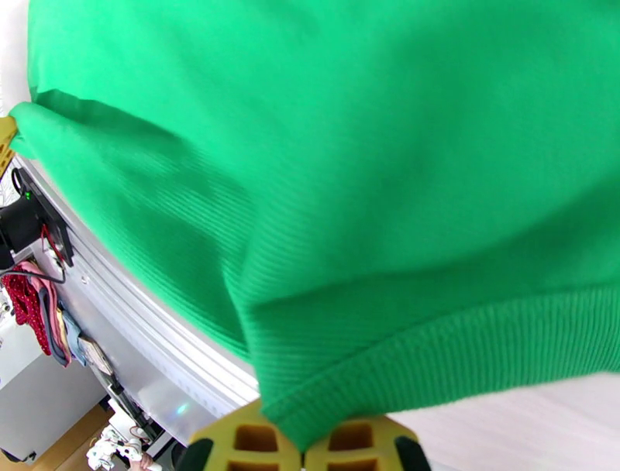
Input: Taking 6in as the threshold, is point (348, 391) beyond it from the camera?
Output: Nope
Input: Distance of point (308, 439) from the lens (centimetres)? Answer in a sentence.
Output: The camera sees point (308, 439) at a depth of 6.2cm.
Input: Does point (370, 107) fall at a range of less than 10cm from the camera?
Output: Yep
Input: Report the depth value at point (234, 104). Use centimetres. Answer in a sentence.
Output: In camera coordinates, point (234, 104) has a depth of 9.2cm.
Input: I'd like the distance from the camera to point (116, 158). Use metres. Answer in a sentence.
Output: Point (116, 158) appears at a camera distance of 0.118m.
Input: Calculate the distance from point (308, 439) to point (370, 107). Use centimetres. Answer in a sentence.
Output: Taking depth into account, point (308, 439) and point (370, 107) are 7.5cm apart.
